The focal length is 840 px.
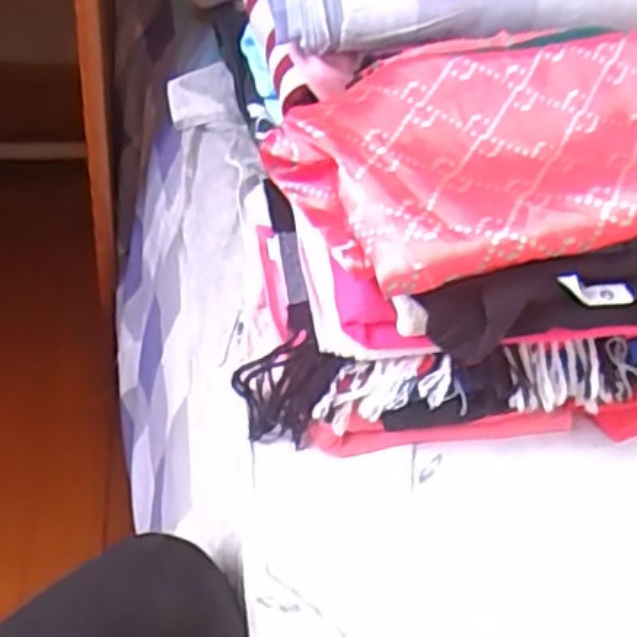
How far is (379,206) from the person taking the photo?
484 mm

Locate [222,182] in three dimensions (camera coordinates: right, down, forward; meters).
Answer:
(-0.090, -0.127, 0.772)

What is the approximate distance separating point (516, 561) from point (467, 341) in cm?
13.2

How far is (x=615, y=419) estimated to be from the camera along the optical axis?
0.592 meters

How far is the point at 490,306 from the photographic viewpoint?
0.481 meters

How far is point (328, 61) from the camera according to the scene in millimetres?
620

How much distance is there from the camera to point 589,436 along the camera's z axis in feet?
1.901

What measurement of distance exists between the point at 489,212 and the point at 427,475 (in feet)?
0.568

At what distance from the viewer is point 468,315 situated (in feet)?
1.599

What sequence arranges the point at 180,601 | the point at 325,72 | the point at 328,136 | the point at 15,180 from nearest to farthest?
the point at 180,601, the point at 328,136, the point at 325,72, the point at 15,180

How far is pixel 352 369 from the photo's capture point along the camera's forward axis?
541mm

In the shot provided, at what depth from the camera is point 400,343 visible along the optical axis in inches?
20.41

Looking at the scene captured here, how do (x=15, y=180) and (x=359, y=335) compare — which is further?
(x=15, y=180)

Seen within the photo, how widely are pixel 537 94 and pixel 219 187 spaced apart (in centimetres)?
33.0

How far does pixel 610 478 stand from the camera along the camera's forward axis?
1.810ft

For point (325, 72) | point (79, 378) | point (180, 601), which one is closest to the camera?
point (180, 601)

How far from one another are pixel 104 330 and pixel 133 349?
0.147 m

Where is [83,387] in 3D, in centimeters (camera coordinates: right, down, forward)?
(-29.8, 8.6, 106.6)

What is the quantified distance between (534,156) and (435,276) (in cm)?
11.8

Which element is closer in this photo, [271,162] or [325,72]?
[271,162]

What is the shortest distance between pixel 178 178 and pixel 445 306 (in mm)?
442

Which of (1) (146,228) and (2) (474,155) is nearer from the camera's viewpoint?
(2) (474,155)

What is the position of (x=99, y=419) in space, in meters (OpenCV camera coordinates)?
(-0.273, 0.124, 1.050)
